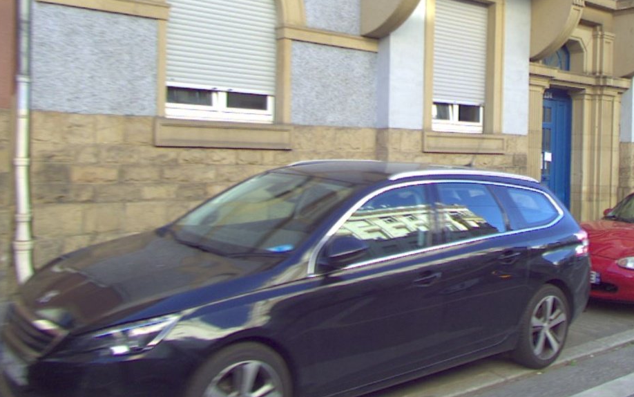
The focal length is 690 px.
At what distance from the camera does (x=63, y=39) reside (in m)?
6.67

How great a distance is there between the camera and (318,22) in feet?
27.8

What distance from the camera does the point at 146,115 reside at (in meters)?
7.21

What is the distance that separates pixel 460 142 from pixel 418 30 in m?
1.71

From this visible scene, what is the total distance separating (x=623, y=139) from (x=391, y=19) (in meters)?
6.70

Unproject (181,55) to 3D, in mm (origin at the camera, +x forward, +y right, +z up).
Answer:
(7588, -1482, 1523)

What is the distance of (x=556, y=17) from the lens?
10.3m

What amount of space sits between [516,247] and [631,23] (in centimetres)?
944

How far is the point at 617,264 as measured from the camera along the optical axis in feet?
21.9

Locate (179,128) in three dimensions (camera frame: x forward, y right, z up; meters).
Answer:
(7.42, -1.47, 0.73)

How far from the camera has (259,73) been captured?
820 centimetres

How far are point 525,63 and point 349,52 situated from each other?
3.41 metres

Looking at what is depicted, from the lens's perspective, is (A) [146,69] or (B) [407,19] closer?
(A) [146,69]

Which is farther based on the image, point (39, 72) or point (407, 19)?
point (407, 19)

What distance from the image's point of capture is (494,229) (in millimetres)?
4892

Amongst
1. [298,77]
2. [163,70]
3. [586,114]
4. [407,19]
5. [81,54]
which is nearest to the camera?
[81,54]

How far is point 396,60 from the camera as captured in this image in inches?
352

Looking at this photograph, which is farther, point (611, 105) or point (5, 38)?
point (611, 105)

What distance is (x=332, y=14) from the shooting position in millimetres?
8596

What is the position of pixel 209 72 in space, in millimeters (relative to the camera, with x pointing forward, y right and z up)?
(7811, -1216, 1382)

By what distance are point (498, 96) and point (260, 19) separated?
4096 mm

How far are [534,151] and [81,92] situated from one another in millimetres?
7447

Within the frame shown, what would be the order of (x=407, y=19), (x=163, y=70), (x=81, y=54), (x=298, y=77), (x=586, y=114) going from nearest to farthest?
(x=81, y=54), (x=163, y=70), (x=298, y=77), (x=407, y=19), (x=586, y=114)
